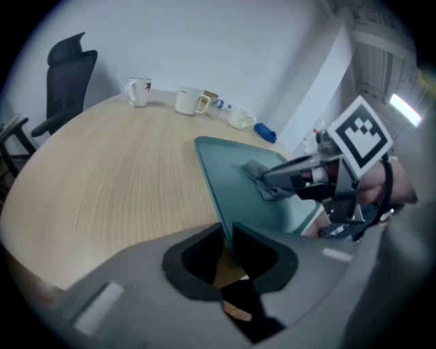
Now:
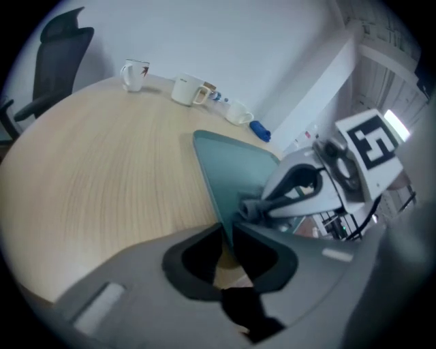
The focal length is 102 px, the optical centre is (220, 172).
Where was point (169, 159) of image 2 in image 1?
[173, 165]
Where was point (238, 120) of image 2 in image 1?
[241, 124]
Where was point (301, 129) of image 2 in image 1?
[308, 127]
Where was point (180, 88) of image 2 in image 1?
[182, 99]
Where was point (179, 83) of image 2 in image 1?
[180, 95]
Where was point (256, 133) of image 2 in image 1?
[261, 135]
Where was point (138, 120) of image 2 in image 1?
[144, 132]
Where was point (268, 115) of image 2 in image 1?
[273, 116]
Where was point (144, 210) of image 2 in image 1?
[147, 211]
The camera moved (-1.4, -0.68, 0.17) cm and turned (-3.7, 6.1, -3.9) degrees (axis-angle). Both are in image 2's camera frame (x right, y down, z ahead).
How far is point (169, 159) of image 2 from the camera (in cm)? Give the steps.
Match in image 1: (173, 165)
Lens distortion: small
Without the rotation = (173, 165) rotated by (3.7, -6.1, 3.9) degrees = (160, 154)
Parallax in x = 160 - 169 = -9 px, too small to triangulate
Depth by eye ≈ 13.5 cm
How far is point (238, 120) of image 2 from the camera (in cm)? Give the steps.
Match in image 1: (241, 124)
Lens distortion: too large to triangulate
Depth by eye ≈ 40.2 cm
